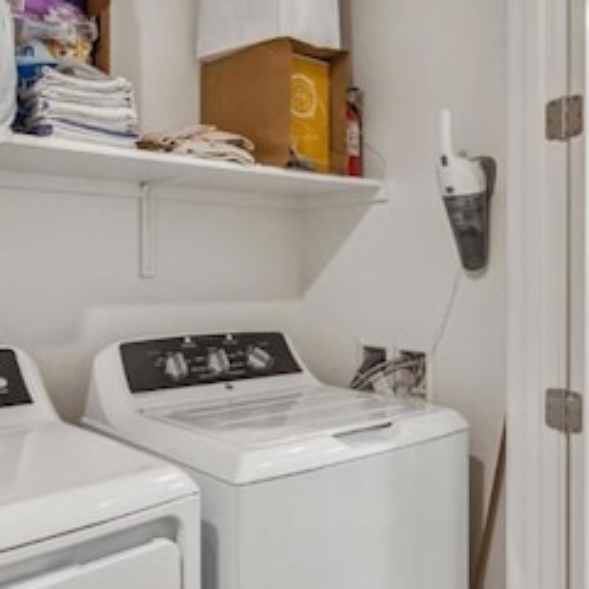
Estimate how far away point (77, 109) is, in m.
1.519
